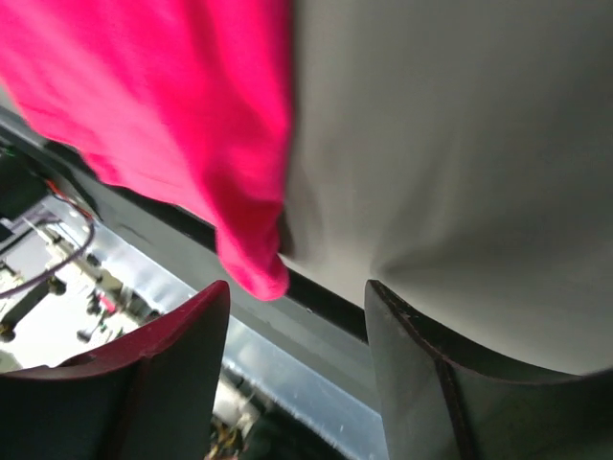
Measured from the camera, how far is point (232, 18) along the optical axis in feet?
0.28

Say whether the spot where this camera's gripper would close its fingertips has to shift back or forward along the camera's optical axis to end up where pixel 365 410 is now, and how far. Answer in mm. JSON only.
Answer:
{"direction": "forward", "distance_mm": 167}

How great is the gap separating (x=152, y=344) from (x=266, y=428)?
0.98m

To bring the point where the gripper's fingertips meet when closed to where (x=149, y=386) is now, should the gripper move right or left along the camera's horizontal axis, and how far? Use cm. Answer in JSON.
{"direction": "left", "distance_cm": 2.4}

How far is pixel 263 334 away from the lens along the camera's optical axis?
0.34 m

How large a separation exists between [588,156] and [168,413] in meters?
0.10

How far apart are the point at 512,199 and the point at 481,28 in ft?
0.13

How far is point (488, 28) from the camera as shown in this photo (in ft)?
0.21

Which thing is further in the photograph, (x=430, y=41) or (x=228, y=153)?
(x=228, y=153)

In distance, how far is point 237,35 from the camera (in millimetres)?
89

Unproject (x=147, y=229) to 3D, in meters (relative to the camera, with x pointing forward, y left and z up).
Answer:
(0.333, 0.142, 0.003)

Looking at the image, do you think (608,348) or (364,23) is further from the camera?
(608,348)

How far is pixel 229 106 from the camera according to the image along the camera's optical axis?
0.10 meters

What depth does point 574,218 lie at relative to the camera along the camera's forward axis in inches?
3.13

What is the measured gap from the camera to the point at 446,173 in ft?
0.30

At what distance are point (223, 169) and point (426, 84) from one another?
68 mm

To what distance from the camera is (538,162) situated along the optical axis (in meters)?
0.07

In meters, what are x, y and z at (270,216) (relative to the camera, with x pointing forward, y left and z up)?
(0.143, 0.014, 0.006)

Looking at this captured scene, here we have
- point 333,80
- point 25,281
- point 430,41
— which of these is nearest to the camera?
point 430,41

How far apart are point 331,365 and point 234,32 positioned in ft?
0.79

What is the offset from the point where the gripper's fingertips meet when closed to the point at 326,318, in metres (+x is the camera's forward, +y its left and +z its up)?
(0.072, -0.015, -0.030)

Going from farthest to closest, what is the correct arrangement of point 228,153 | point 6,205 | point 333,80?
point 6,205 → point 228,153 → point 333,80

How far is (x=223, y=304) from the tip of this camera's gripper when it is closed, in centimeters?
3.2

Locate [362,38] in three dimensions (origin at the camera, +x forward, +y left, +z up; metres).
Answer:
(0.079, -0.012, 0.041)

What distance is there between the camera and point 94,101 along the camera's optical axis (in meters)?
0.15

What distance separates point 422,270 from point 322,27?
0.08 meters

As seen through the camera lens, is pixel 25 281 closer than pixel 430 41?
No
